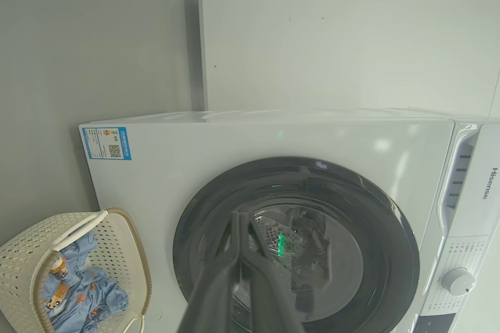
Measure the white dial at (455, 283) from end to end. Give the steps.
True span ≈ 4.8 cm
Edges: (448, 291), (468, 270)
Apparent span = √((468 − 448)² + (291 − 270)²) = 29 px
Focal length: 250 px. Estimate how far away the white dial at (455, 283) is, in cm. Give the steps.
Distance from the camera = focal length × true span ÷ apparent span = 250 × 4.8 ÷ 29 = 41.4 cm
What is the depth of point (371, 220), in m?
0.395
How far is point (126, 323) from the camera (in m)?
0.465
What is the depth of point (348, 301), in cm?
44.5
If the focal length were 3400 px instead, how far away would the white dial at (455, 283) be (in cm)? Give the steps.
Distance from the camera = focal length × true span ÷ apparent span = 3400 × 4.8 ÷ 29 = 562.8 cm
